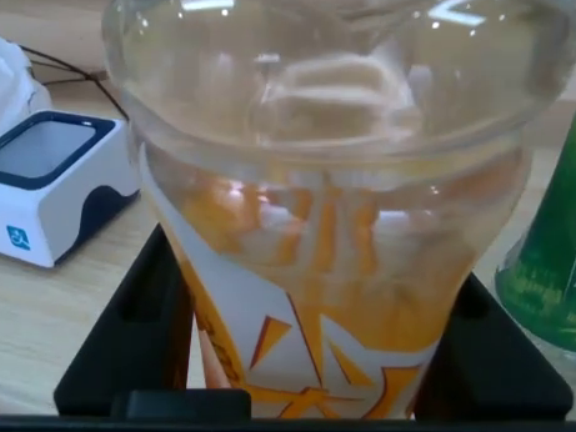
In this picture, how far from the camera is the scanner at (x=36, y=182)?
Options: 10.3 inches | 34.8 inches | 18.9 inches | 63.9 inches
10.3 inches
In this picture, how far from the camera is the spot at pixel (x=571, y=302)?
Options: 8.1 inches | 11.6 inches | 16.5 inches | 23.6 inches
8.1 inches
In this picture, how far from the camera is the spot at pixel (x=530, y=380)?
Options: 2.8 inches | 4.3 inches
2.8 inches
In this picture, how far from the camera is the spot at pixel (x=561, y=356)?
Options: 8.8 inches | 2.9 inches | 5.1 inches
8.8 inches
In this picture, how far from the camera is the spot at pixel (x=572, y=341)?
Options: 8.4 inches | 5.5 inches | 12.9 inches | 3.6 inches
8.4 inches
